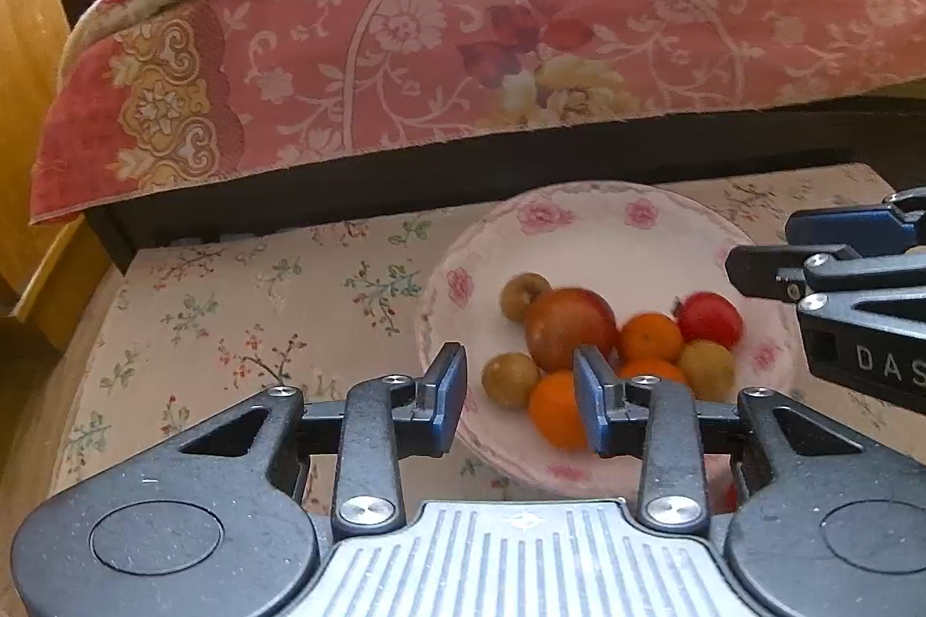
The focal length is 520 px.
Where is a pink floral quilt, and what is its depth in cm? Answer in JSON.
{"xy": [525, 44], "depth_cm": 28.6}
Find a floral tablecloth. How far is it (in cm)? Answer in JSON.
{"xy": [246, 295], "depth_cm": 29.1}
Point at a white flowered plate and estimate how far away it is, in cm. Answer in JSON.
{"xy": [594, 212], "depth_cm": 29.9}
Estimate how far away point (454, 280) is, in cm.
26.5
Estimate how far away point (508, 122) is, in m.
0.305
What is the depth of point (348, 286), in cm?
29.6
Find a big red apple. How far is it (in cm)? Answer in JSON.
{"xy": [570, 326], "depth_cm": 22.3}
